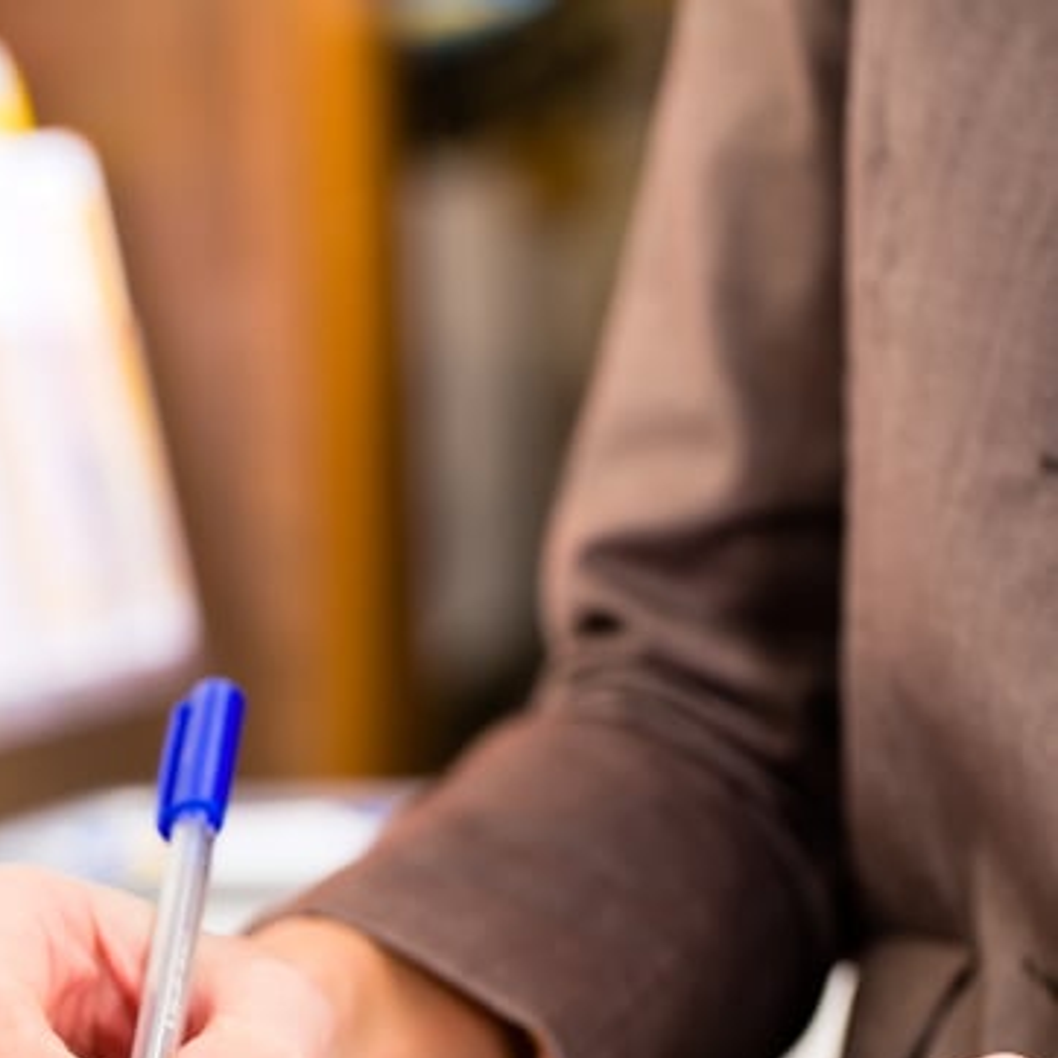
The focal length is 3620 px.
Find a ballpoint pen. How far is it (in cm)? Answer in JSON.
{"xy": [179, 898], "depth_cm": 76.9}
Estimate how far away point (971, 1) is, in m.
0.86
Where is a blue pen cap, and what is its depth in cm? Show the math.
Position in the image: (200, 752)
Opposite edges: (165, 837), (220, 676)
Apparent size = √((220 − 165)² + (837 − 676)²) = 170 px
Physical size ≈ 3.7 cm
Depth = focal length × physical size / apparent size = 3620 × 3.7 / 170 = 78.8 cm
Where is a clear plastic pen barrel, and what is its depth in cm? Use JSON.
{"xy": [162, 995], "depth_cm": 75.4}
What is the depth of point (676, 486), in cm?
97.2
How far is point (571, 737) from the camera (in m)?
0.94
